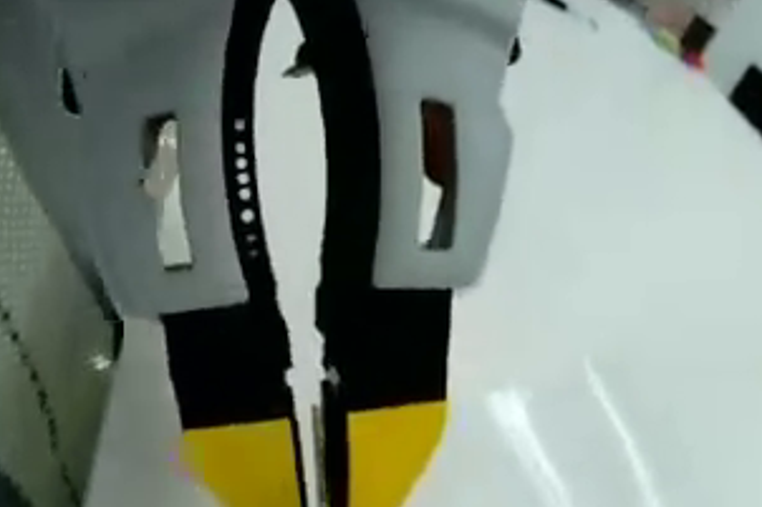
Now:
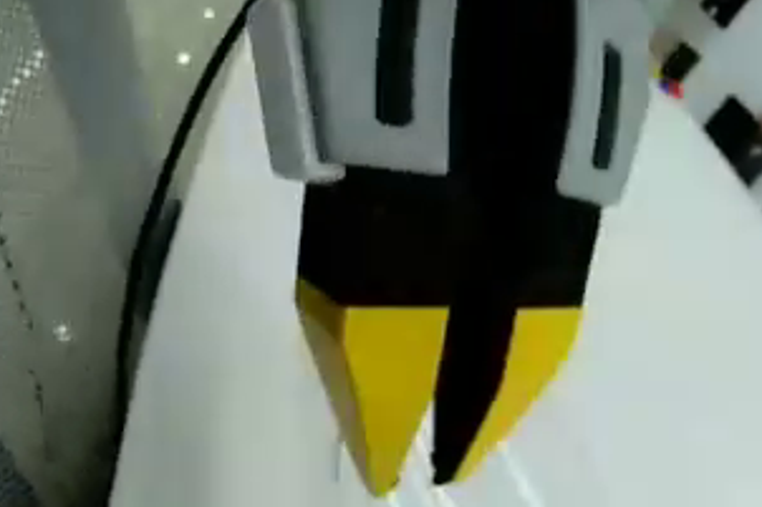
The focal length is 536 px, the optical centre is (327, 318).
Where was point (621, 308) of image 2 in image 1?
[668, 298]
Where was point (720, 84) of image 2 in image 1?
[739, 54]
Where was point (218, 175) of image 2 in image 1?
hidden
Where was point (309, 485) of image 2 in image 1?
out of view
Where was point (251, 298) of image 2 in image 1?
hidden
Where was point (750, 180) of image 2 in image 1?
out of view
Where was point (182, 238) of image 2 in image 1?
hidden
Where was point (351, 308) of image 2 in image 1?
moved
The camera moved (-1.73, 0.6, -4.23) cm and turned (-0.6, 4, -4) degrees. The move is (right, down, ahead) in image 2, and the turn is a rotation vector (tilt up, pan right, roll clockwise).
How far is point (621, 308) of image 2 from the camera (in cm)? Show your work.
In image 1: (668, 298)
Lens distortion: too large to triangulate
Depth by eye ≈ 37.7 cm
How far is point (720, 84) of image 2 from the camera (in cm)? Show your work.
In image 1: (739, 54)
Lens distortion: too large to triangulate
Depth by eye ≈ 208.5 cm
